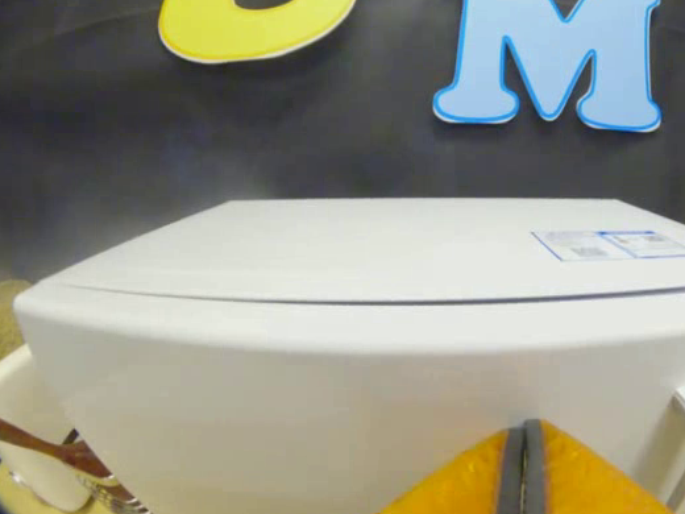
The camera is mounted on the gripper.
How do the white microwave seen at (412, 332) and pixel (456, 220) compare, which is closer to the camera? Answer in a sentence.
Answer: Out of the white microwave seen at (412, 332) and pixel (456, 220), closest to the camera is the white microwave seen at (412, 332).
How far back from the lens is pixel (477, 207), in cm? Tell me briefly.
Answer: Measured from the camera, pixel (477, 207) is 33.5 centimeters away.
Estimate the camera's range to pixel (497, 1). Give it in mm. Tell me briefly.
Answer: From the lens, pixel (497, 1) is about 441 millimeters away.
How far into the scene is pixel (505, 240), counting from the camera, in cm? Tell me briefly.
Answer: Pixel (505, 240) has a depth from the camera of 22.6 centimeters.
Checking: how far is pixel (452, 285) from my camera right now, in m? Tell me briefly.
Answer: Measured from the camera, pixel (452, 285) is 0.165 meters away.
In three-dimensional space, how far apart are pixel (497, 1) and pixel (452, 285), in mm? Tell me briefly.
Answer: The distance separating pixel (497, 1) and pixel (452, 285) is roughly 503 millimeters.
